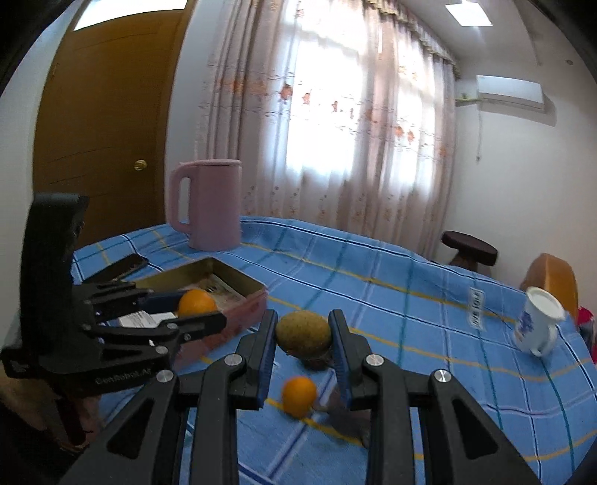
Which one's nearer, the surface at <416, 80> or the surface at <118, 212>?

the surface at <118, 212>

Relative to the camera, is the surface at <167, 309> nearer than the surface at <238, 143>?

yep

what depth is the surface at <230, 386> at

6.5 cm

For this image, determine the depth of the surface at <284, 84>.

97.2 cm

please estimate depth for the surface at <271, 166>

114.5 cm

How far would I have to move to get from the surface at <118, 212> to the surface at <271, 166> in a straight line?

83.9 cm

